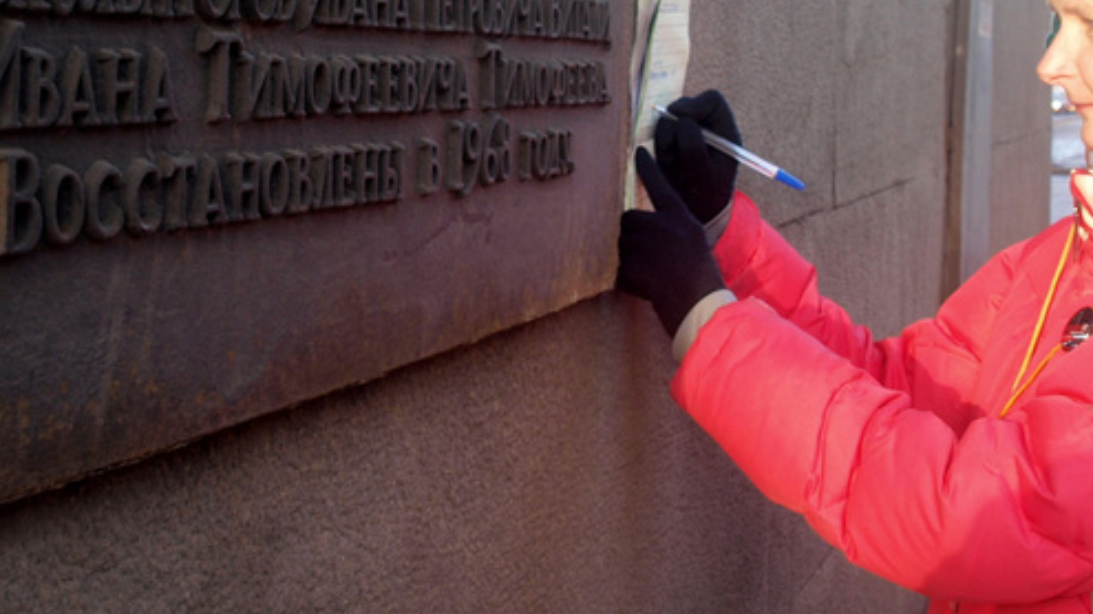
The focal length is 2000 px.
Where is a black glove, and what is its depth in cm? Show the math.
Pixel: (665, 250)
Edge pixels: (643, 151), (678, 330)
Size in the image = √((678 − 643)² + (330 − 151)²) = 182 px
True size ≈ 14.6 cm
Depth = focal length × true size ÷ size in the image = 2000 × 14.6 ÷ 182 = 160.4 cm
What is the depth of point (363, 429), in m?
1.33
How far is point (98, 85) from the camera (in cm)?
106.9
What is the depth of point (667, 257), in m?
1.59
